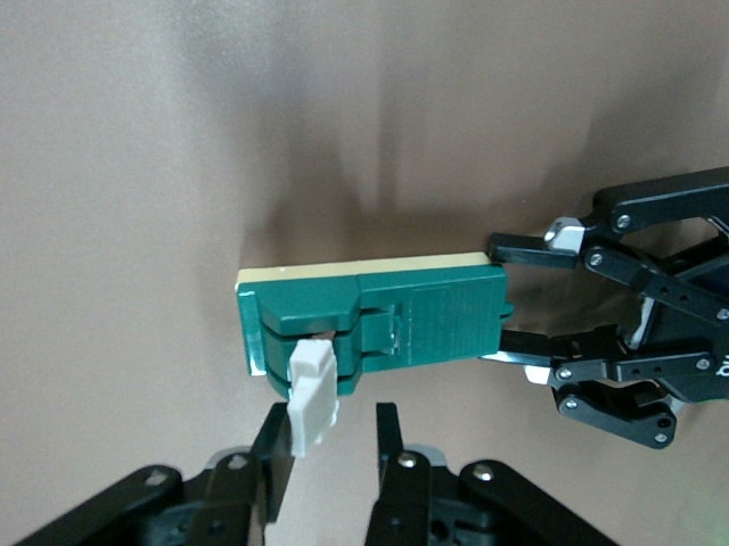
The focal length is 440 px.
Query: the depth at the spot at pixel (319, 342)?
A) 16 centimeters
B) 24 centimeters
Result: A
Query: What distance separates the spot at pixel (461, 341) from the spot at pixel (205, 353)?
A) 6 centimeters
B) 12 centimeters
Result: B
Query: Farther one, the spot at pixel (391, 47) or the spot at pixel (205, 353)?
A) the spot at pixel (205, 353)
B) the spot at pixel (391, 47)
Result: A
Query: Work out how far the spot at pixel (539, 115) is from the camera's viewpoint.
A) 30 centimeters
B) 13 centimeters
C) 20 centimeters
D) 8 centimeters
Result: C
